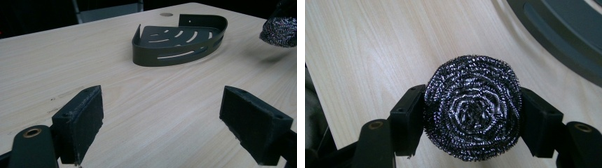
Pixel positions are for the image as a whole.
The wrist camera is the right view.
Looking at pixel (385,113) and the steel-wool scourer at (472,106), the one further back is pixel (385,113).
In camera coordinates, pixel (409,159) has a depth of 16 cm.
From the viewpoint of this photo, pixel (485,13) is 17 cm away.
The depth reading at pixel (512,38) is 16 cm.
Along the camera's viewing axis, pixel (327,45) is 17 cm out.
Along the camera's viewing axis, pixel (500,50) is 16 cm out.
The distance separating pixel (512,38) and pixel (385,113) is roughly 16 cm.
